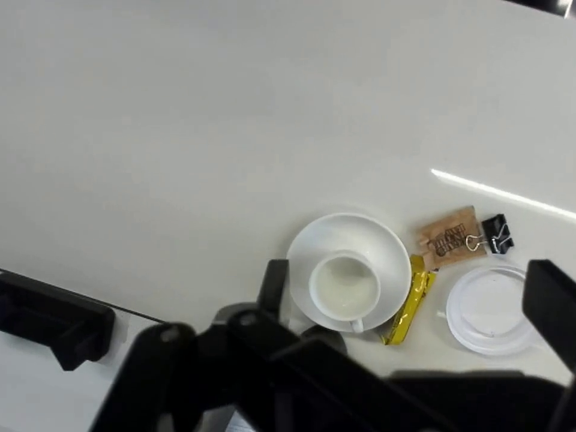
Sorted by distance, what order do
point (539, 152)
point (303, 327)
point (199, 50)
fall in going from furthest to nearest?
point (303, 327)
point (199, 50)
point (539, 152)

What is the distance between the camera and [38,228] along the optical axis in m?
0.503

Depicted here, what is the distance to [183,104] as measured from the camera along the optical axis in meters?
0.437

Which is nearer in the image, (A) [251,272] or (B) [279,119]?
(B) [279,119]

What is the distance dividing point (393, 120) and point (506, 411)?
1.131 ft

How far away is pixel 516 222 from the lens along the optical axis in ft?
1.291

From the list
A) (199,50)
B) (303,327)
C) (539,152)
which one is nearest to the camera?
(539,152)

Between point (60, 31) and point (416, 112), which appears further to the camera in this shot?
point (60, 31)

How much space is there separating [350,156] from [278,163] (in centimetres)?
7.1

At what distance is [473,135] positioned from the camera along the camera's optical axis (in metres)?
0.386

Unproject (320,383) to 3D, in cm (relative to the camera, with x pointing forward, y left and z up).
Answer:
(8.4, -0.6, -3.2)

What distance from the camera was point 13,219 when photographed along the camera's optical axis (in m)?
0.508

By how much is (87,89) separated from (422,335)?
41.5cm

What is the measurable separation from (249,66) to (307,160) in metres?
0.102

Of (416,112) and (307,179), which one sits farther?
(307,179)

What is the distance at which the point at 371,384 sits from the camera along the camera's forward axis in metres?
0.083

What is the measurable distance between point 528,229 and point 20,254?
21.01 inches

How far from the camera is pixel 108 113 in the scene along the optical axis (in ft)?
1.495

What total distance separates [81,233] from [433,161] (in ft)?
1.226

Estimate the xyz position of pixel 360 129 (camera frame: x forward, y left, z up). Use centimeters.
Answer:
(40.6, -6.8, 8.0)

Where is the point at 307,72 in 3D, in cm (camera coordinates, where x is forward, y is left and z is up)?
(40.6, -1.8, 13.2)

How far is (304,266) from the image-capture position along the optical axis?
0.430 meters

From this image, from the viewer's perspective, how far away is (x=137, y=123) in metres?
0.452
